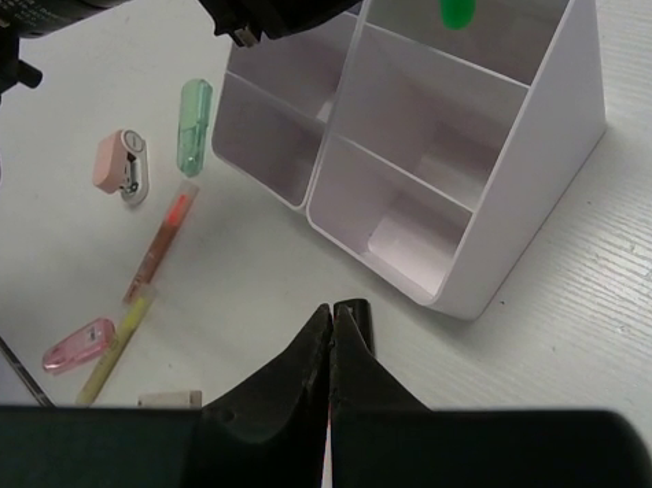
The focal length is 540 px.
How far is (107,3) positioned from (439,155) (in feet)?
0.668

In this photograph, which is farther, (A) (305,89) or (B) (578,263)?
(A) (305,89)

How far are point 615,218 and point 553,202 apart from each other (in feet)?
0.109

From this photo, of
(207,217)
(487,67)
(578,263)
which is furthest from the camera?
(207,217)

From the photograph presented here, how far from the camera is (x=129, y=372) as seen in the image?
445 millimetres

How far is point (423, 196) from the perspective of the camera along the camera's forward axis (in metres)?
0.301

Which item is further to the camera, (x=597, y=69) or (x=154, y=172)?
(x=154, y=172)

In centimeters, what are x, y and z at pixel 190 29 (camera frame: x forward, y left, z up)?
(52.1, 12.9, 20.4)

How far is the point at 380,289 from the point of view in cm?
34.5

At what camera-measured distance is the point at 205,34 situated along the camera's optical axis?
1.663ft

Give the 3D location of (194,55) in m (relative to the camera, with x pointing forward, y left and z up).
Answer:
(0.508, 0.122, 0.175)

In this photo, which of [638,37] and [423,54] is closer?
[423,54]

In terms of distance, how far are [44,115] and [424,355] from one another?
1.726 feet

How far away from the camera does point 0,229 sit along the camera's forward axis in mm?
607

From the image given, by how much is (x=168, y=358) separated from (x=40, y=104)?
1.246ft

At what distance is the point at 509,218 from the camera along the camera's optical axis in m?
0.257

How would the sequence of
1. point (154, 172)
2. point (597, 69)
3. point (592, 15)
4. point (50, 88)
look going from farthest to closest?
1. point (50, 88)
2. point (154, 172)
3. point (597, 69)
4. point (592, 15)

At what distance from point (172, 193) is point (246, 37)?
0.919 feet

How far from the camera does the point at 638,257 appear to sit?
0.888 ft

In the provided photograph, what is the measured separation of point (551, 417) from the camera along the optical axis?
33 mm

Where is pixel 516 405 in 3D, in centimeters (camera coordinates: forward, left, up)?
(28.4, -10.3, -8.8)

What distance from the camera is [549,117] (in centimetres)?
22.8

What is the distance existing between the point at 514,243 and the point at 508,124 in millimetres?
63
